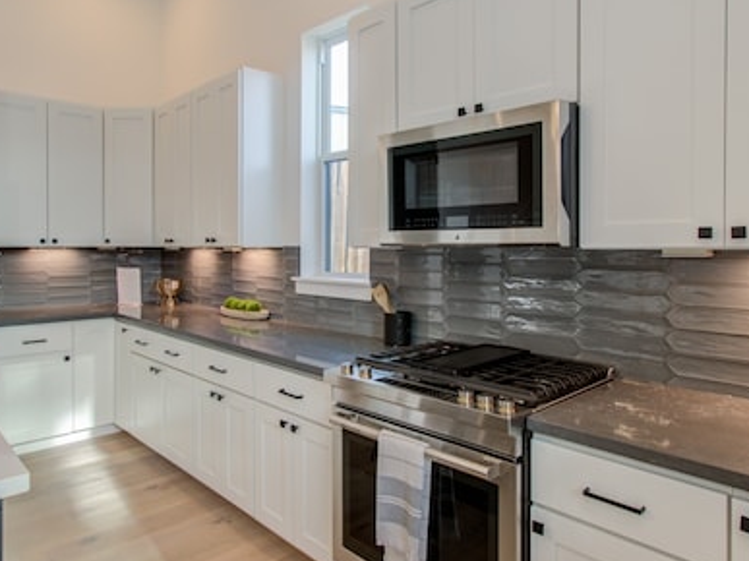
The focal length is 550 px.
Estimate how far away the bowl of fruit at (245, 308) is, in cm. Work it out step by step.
Edges: (219, 307), (270, 314)
Real size ≈ 35.1 cm
Size in the image = √((270 - 219)² + (314 - 307)²) = 51 px
Distance from the camera = focal length × real size / size in the image = 550 × 35.1 / 51 = 378.5 cm
